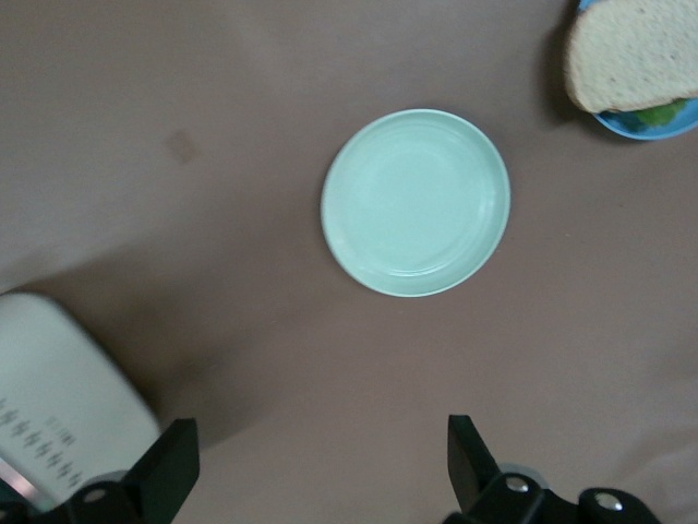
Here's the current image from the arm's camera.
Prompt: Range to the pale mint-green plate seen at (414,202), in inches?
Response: 18.1 in

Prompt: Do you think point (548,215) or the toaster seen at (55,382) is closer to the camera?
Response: the toaster seen at (55,382)

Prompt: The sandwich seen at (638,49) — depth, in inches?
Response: 15.8 in

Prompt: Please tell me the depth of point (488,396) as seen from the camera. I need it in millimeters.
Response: 565 mm

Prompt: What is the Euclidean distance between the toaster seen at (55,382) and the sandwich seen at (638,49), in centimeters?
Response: 64.1 cm

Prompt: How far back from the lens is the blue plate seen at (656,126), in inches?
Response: 17.4 in

